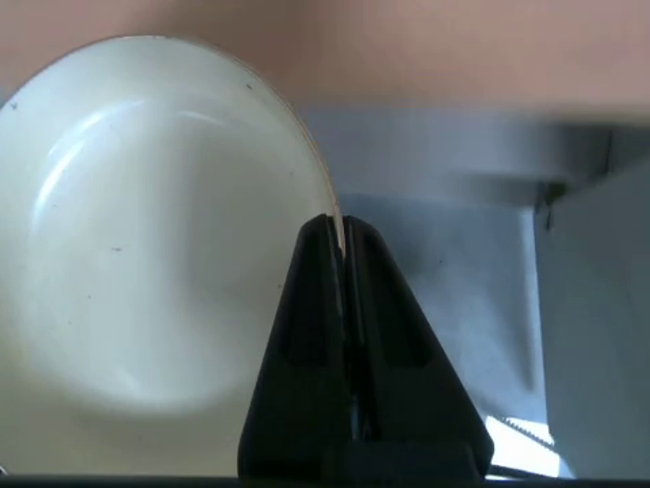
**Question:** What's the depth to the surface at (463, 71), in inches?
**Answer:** 7.7 in

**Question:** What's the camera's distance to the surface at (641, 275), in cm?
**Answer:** 36.7 cm

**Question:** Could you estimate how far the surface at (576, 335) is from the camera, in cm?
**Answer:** 55.7 cm

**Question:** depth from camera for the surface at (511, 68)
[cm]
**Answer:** 19.2 cm

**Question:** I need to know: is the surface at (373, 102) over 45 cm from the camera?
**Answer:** no

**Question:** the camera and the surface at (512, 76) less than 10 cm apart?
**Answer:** no

